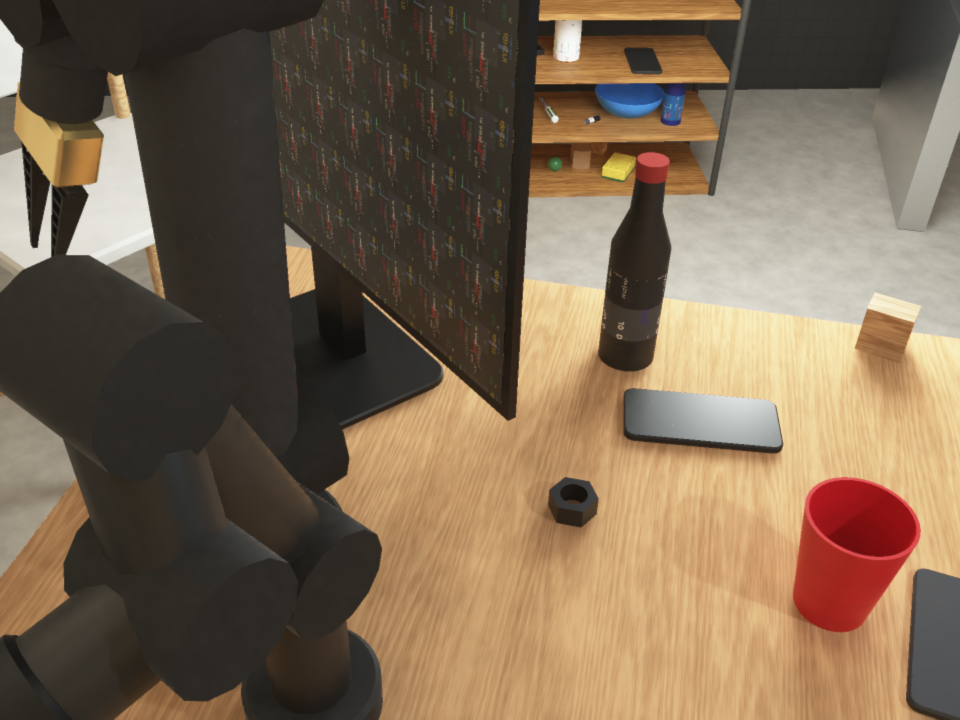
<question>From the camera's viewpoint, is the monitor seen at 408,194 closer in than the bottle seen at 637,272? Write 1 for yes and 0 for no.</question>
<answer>1</answer>
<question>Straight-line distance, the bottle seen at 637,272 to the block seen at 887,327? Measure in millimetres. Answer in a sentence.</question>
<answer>They're about 295 mm apart.</answer>
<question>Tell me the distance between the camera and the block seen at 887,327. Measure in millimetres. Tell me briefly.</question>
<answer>1052 mm or so.</answer>
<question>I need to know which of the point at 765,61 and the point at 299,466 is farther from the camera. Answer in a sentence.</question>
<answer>That's the point at 765,61.</answer>
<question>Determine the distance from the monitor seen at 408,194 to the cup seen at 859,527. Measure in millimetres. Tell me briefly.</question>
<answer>Approximately 450 mm.</answer>
